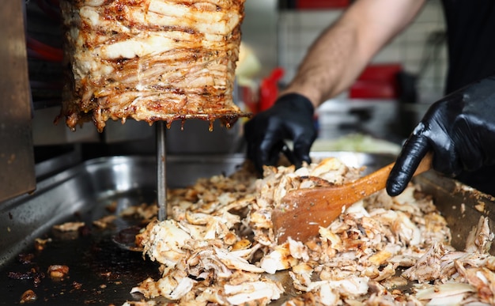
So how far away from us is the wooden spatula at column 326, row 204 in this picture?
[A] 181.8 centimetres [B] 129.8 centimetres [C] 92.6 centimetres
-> [C]
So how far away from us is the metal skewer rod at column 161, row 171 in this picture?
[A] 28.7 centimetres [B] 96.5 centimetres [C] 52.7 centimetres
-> [B]
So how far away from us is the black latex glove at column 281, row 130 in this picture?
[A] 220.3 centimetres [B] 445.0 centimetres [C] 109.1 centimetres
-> [C]
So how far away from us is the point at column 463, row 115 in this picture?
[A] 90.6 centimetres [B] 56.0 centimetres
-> [A]
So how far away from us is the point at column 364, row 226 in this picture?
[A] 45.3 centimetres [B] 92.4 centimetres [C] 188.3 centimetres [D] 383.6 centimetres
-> [B]
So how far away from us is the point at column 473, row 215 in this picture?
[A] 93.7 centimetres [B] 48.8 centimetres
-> [A]
